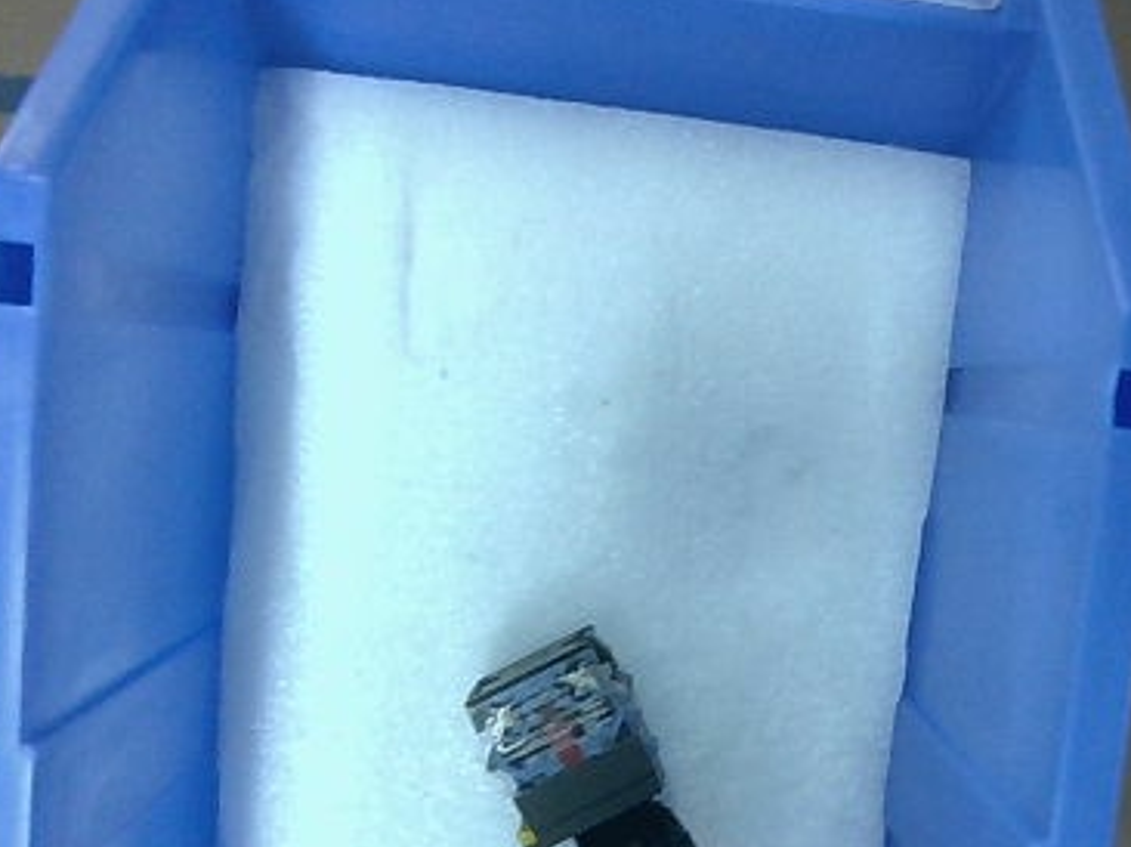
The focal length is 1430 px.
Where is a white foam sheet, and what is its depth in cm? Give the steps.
Location: (601, 366)
Opposite edges: (229, 582), (900, 665)
Span in pixels = sqrt((900 - 229)^2 + (665 - 582)^2) = 676 px
Actual span: about 16.7 cm
Distance from the camera = focal length * actual span / span in pixels = 1430 * 16.7 / 676 = 35.3 cm
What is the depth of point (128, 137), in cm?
26.9
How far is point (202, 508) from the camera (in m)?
0.331
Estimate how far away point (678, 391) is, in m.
0.349
